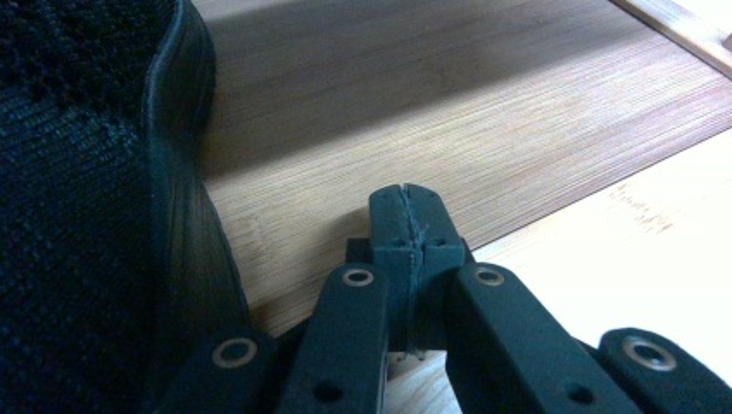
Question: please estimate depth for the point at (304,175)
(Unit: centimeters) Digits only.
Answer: 13.0

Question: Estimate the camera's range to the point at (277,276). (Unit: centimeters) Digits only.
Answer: 11.0

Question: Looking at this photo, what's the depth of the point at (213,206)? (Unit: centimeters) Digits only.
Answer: 12.2

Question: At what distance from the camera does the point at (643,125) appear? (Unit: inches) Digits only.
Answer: 5.6

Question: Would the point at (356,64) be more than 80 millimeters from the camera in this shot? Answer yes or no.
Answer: yes

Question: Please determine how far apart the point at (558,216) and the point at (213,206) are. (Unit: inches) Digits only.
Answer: 4.4

